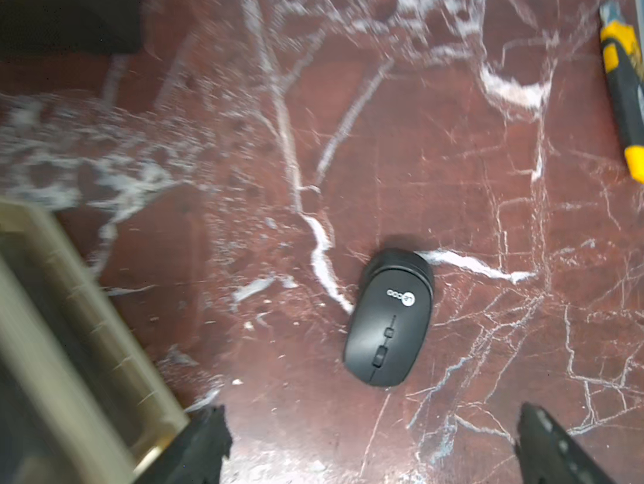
From the wrist cam's point of view, where is the yellow-and-black utility knife relative to the gripper's aim, horizontally and vertically?
Right by 226 mm, up by 17 mm

Are my finger tips less than 400 mm off from the black mouse? Reply YES or NO.
YES

How far ahead, along the approach direction, is the yellow-and-black utility knife from the gripper fingers?
~289 mm

